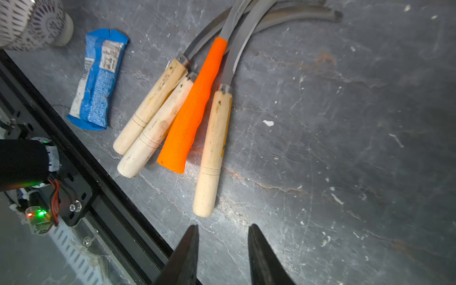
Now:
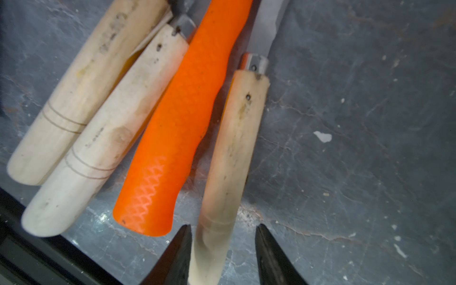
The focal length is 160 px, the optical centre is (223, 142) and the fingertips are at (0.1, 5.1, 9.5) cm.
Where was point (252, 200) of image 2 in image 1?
[232, 165]
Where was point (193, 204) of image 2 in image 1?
[198, 169]
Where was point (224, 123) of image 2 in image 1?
[210, 116]
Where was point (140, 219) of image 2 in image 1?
[170, 161]
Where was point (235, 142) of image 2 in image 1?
[214, 123]
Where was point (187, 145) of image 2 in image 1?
[191, 125]
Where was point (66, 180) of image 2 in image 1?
[139, 145]
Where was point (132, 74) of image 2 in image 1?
[170, 98]
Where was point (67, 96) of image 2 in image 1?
[143, 109]
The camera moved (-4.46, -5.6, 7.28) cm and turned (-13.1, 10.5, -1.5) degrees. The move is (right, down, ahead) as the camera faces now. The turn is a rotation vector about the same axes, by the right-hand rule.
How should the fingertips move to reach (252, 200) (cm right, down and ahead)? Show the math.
Same point in image 1: (232, 165)
Lens distortion: small
Without the rotation = (232, 165) rotated by (13.1, -10.5, 1.5) degrees = (202, 128)
Shift in y = 128 - 200 = -72 px
Pixels from centre = 128 - 142 = -14 px
Depth = (focal length * move down - pixels from centre * move ahead) / shift = (160 * (-5.6) - (-14) * 7.28) / (-72) = (-896 - (-101.92)) / (-72) = -794.08 / (-72) = 11.0 cm
Right of the camera: about 2.0 cm
Down from the camera: about 3.8 cm
Offset = (right, down, depth) - fingertips = (2.0, 3.8, 11.0) - (0.1, 5.1, 9.5) = (1.9, -1.3, 1.5) cm
Between the fingers? no
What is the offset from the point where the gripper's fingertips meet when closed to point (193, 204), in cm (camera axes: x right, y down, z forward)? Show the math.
Same point in image 1: (198, 169)
Lens distortion: small
Without the rotation = (198, 169) rotated by (13.1, -10.5, 1.5) degrees = (167, 131)
Shift in y = 131 - 204 = -73 px
Pixels from centre = 131 - 142 = -11 px
Depth = (focal length * move down - pixels from centre * move ahead) / shift = (160 * (-5.6) - (-11) * 7.28) / (-73) = (-896 - (-80.08)) / (-73) = -815.92 / (-73) = 11.2 cm
Right of the camera: about -2.1 cm
Down from the camera: about 4.0 cm
Offset = (right, down, depth) - fingertips = (-2.1, 4.0, 11.2) - (0.1, 5.1, 9.5) = (-2.2, -1.1, 1.7) cm
Between the fingers? no
